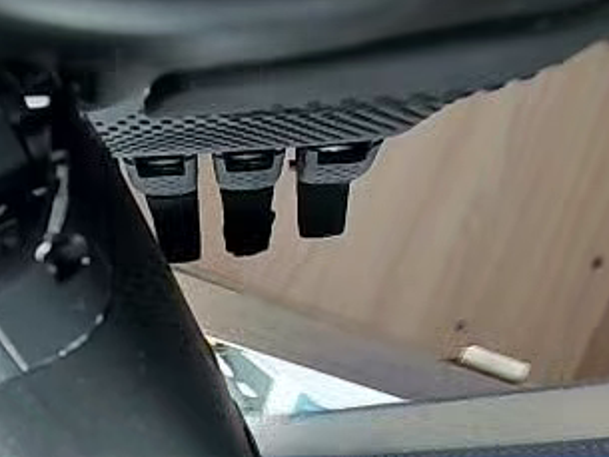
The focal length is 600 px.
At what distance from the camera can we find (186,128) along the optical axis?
0.077 m

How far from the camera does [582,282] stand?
2.128 feet

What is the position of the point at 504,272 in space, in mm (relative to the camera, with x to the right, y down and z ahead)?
(182, 44, 618)

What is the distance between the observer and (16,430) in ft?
0.181

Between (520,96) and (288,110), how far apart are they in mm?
595

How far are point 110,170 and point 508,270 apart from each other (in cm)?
59.8

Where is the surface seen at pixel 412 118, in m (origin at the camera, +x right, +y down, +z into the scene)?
(0.012, -0.013, 0.079)

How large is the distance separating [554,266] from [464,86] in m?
0.615

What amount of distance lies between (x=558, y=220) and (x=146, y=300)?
63.1 cm

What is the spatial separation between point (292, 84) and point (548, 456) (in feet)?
0.393

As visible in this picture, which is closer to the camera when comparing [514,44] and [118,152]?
[514,44]

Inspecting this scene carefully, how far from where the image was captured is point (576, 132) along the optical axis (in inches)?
25.67

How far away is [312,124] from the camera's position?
0.256 ft

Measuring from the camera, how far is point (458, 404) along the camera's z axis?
0.555 ft

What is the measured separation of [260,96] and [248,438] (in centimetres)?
4.7

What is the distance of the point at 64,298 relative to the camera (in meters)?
0.052

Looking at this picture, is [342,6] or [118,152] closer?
[342,6]

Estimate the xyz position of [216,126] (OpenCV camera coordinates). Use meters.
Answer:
(-0.011, -0.013, 0.078)

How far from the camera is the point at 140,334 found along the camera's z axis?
0.196 ft

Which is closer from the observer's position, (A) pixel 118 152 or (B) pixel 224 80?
(B) pixel 224 80

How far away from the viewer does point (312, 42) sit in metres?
0.054
